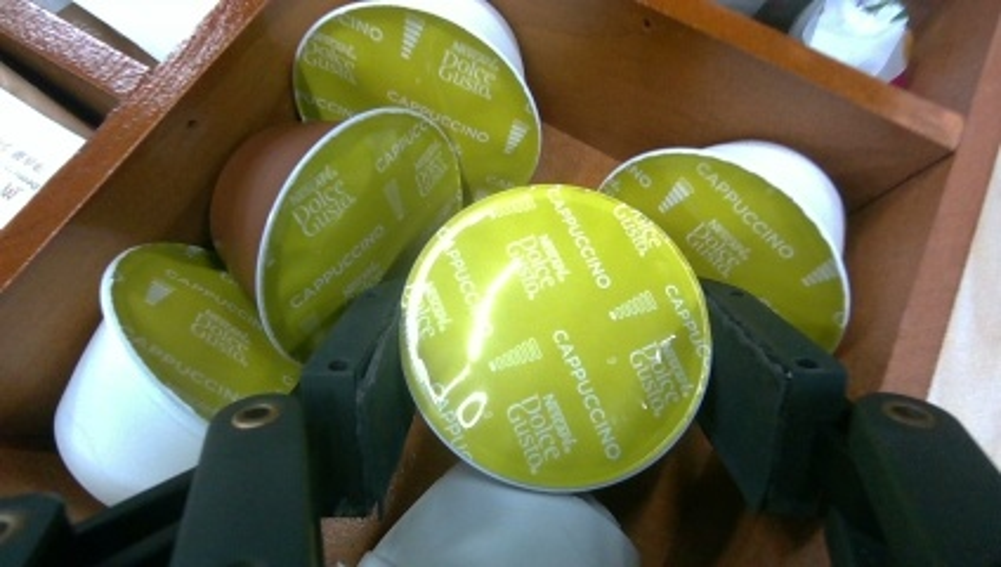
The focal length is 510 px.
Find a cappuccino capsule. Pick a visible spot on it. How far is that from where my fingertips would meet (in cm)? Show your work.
Where the fingertips would meet: pixel (544, 317), depth ≈ 11.4 cm
Cappuccino capsule: pixel (555, 339), depth ≈ 7.4 cm
Ahead = object depth - fingertip depth = 7.4 - 11.4 = -4.0 cm
Right of the fingertips ≈ -0.2 cm
Down from the fingertips ≈ 0.1 cm
Total distance = sqrt(ahead^2 + right^2 + down^2) = sqrt((-4.0)^2 + (-0.2)^2 + 0.1^2) = 4.0 cm
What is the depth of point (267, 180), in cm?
8.5
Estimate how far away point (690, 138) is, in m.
0.12
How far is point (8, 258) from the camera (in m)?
0.07
